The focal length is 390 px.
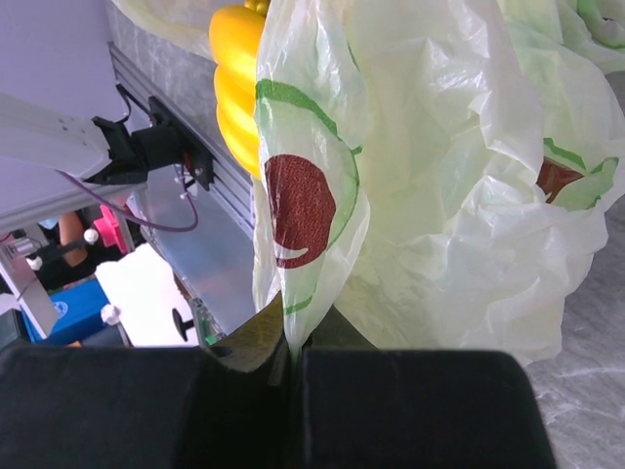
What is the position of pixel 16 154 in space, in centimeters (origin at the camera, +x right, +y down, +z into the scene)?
(-32.6, -8.3, 40.7)

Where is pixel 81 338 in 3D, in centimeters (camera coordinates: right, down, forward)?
(-164.9, 73.3, 262.5)

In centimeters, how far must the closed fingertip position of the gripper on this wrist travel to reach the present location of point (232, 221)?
44.2

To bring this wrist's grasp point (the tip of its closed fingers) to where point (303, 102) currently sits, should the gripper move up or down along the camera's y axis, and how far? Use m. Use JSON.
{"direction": "up", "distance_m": 0.050}

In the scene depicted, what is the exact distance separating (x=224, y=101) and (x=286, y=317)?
0.18 meters

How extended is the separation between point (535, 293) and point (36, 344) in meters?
2.78

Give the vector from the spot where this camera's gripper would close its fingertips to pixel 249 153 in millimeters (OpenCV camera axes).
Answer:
(-40, -69, 98)

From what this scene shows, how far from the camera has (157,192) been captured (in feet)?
2.83

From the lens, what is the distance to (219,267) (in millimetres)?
723

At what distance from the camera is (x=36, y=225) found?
94.6cm

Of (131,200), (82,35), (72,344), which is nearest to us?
(82,35)

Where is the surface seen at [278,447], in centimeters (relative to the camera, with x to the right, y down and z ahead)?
(-0.8, 3.9, 7.0)

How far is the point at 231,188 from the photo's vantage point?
0.53 meters

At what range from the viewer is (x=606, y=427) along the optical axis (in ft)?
0.75

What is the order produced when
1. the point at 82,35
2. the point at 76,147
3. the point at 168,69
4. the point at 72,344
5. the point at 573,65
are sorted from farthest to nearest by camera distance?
the point at 72,344 → the point at 82,35 → the point at 168,69 → the point at 76,147 → the point at 573,65

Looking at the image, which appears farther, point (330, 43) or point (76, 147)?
point (76, 147)

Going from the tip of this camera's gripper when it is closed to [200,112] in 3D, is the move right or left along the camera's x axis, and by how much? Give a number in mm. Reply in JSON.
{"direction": "left", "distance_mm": 156}

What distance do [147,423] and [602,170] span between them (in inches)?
6.57

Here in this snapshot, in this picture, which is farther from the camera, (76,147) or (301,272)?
(76,147)

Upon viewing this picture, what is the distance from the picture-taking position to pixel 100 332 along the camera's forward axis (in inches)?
102.86

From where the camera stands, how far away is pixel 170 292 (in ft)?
6.09

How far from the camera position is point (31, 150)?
41.2 cm

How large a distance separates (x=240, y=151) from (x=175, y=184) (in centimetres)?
52.5

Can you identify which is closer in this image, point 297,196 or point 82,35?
point 297,196

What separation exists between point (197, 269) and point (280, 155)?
81.1cm

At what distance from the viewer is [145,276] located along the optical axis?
2.15 metres

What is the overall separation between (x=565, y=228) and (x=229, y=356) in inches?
4.93
